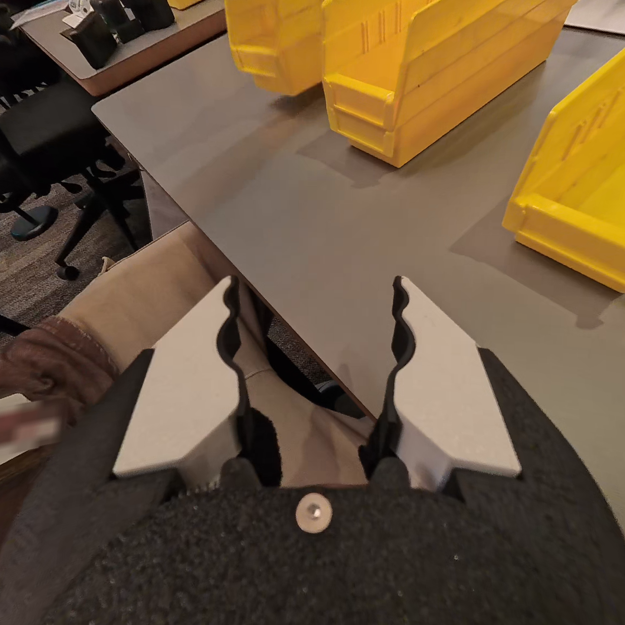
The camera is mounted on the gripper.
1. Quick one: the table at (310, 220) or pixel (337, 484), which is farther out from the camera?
table at (310, 220)
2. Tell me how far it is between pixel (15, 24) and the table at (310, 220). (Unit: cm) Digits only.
164.8
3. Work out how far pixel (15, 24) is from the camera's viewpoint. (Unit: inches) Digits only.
43.4
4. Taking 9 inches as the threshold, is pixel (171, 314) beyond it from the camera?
Yes
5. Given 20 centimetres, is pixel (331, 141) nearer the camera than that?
No
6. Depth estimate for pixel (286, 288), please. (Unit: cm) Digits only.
27.2
